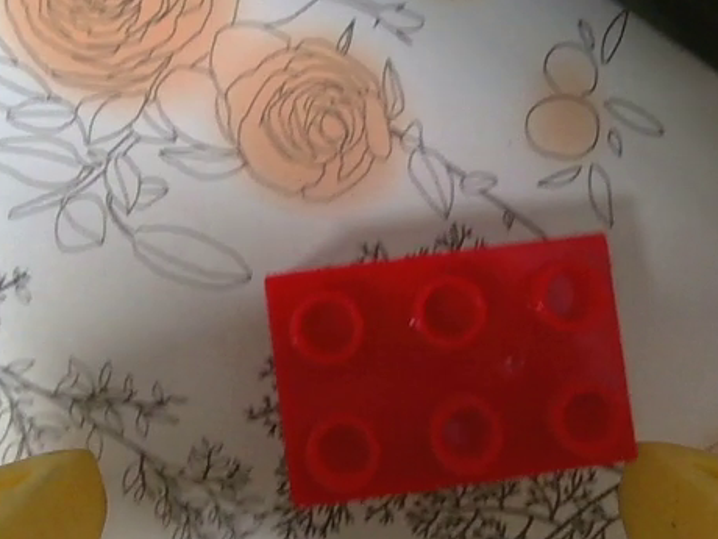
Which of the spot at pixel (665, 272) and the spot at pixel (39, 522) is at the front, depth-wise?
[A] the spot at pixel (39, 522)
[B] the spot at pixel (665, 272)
A

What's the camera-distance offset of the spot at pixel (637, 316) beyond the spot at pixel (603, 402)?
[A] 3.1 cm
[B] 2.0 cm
B

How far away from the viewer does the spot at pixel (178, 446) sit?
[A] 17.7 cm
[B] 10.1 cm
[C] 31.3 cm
B

